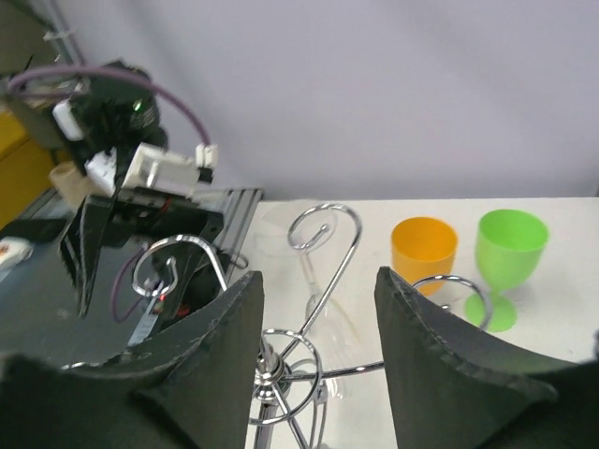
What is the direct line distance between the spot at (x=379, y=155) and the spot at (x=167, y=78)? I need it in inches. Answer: 17.5 inches
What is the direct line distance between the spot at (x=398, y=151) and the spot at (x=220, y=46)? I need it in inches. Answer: 15.4 inches
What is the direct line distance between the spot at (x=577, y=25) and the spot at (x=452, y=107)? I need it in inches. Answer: 8.6 inches
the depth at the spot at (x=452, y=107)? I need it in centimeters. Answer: 73.2 centimeters
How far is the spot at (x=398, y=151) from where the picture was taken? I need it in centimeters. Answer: 81.1 centimeters
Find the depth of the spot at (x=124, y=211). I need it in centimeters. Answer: 41.6 centimeters
